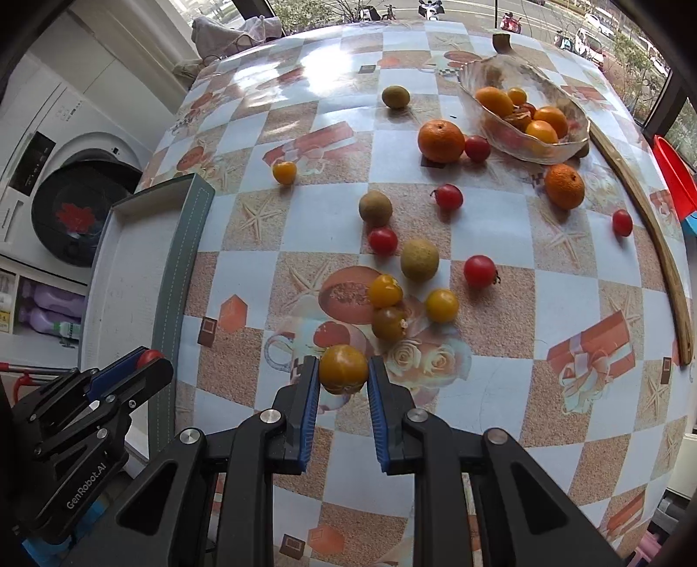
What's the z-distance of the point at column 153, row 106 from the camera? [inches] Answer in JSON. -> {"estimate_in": 31.6}
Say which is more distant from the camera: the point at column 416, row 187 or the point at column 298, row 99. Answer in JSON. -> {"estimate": "point at column 298, row 99"}
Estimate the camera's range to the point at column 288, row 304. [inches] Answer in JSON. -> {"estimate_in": 7.8}
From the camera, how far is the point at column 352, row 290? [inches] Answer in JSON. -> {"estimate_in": 7.4}
